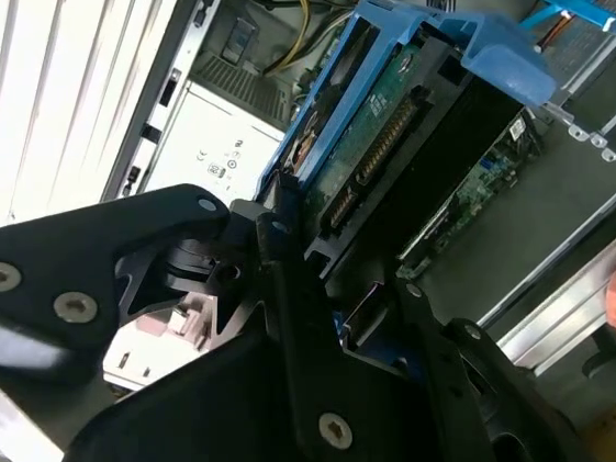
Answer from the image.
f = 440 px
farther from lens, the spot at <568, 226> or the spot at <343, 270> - the spot at <568, 226>
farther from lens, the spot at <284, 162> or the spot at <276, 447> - the spot at <284, 162>
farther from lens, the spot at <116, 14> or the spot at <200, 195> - the spot at <116, 14>
